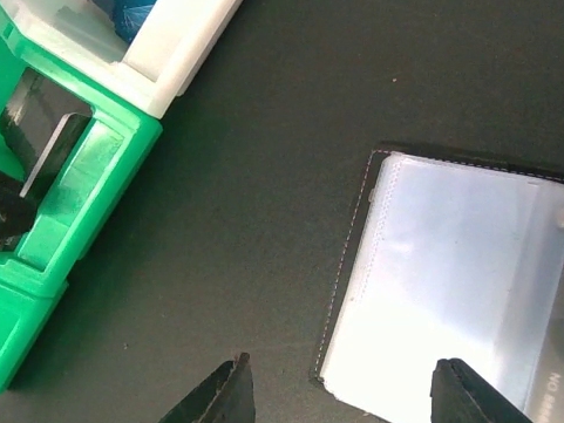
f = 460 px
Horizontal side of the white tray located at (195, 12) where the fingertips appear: right
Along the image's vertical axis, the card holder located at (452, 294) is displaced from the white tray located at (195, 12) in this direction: down.
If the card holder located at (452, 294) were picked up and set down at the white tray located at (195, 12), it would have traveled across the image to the left.
